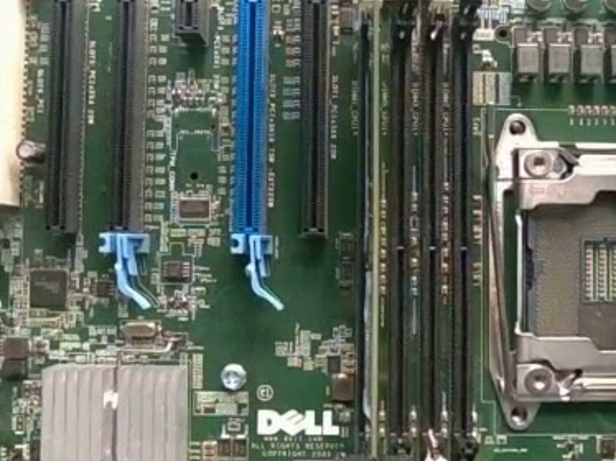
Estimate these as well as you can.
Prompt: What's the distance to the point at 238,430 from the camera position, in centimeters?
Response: 21.4

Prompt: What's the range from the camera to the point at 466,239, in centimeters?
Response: 21.1

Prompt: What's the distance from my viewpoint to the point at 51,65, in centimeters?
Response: 21.2

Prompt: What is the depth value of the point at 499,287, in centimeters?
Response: 20.8

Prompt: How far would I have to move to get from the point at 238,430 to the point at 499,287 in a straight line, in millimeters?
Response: 98

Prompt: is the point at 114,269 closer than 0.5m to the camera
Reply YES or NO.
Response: YES

